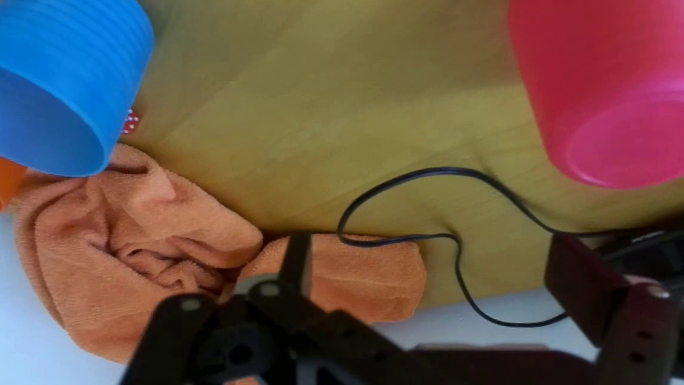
- hey which is further back, the spot at pixel (635, 185) or the inverted pink cup located at (625, 82)
- The spot at pixel (635, 185)
- Does the camera see the spot at pixel (576, 228) at a greater distance than the spot at pixel (219, 238)? (yes/no)
- No
- What is the range offset of the spot at pixel (446, 270) behind the orange towel located at (111, 279)? Roughly is fine.
- 62mm
- What depth does the camera see the blue cup located at (84, 59) at? Roughly is fine.
- 192mm
